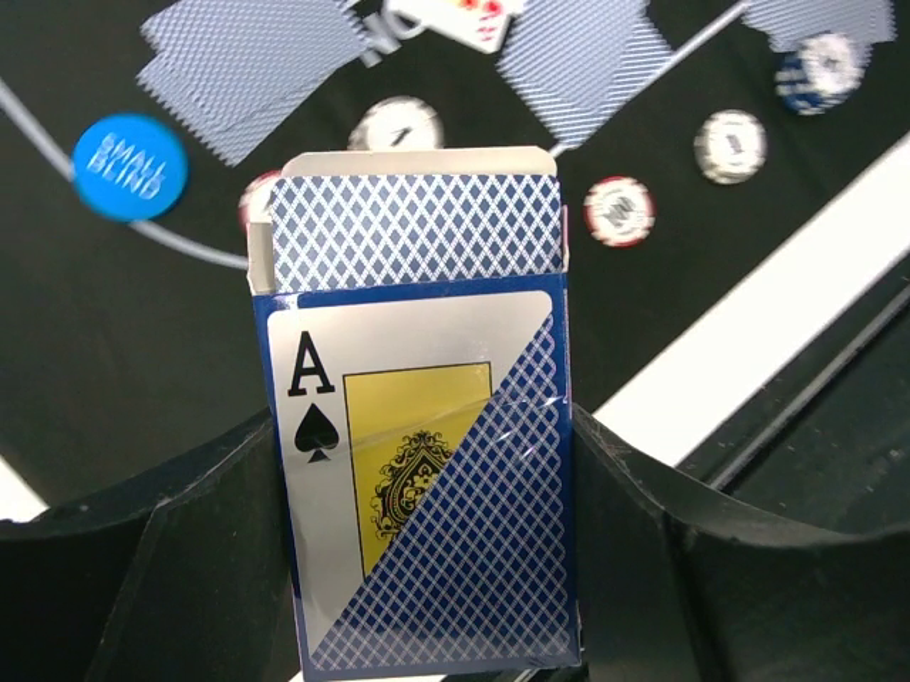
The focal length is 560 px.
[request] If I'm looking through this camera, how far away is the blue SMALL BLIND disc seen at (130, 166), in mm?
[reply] 266
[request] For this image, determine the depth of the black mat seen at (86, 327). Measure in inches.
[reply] 10.5
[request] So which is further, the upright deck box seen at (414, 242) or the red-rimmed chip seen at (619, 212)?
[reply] red-rimmed chip
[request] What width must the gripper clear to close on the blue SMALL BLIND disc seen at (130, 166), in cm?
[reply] 5.2
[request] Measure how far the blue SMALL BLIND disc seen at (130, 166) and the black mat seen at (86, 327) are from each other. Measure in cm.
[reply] 8.0
